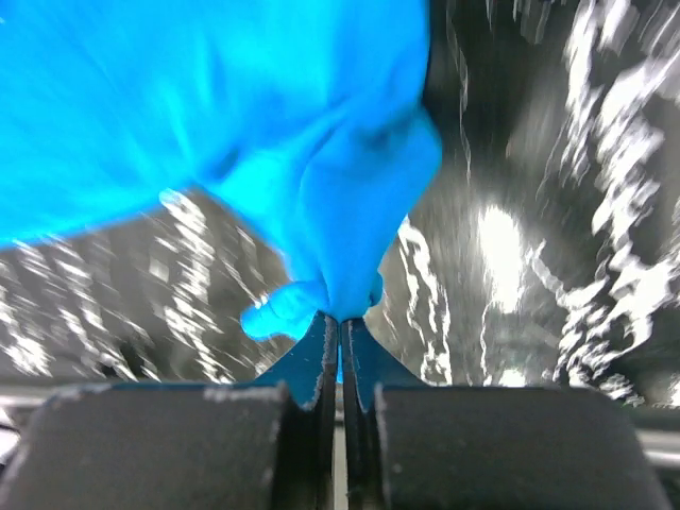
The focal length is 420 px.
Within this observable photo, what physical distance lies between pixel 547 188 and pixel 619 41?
0.266ft

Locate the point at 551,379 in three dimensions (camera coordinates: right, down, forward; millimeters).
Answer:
(150, 87, 298)

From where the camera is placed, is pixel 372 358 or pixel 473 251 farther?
pixel 473 251

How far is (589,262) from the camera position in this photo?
0.26 metres

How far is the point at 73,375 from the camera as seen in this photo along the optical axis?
1.581 feet

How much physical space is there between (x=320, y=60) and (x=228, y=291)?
210mm

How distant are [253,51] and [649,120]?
0.22 m

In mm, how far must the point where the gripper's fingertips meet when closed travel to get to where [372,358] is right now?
54

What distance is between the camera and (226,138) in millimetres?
252

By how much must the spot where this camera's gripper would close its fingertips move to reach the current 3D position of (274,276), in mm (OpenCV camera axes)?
(-54, -6, 187)

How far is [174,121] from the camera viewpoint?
25.5 centimetres

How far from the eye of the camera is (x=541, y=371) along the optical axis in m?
0.30

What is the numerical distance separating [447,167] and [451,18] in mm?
83

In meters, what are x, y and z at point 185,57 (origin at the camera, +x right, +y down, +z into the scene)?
(-0.091, -0.115, 0.235)

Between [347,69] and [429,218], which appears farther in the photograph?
[429,218]

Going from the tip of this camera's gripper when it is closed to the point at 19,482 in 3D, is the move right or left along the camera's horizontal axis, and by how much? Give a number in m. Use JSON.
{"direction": "left", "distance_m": 0.022}

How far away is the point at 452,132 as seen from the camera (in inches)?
9.97

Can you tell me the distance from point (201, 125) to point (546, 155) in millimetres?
207

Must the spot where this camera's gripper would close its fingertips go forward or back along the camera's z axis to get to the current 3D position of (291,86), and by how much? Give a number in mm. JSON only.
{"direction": "forward", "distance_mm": 83}

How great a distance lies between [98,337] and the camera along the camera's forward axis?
1.439ft

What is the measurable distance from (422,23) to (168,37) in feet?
0.46

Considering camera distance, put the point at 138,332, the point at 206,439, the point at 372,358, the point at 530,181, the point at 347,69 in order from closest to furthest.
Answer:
the point at 206,439, the point at 372,358, the point at 347,69, the point at 530,181, the point at 138,332

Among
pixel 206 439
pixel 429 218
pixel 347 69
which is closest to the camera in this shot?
pixel 206 439

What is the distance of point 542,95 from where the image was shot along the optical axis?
0.23m

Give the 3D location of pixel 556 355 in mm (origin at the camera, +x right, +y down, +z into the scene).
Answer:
(149, 67, 290)

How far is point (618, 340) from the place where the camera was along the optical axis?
27.2 centimetres

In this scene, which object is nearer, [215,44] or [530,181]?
[215,44]
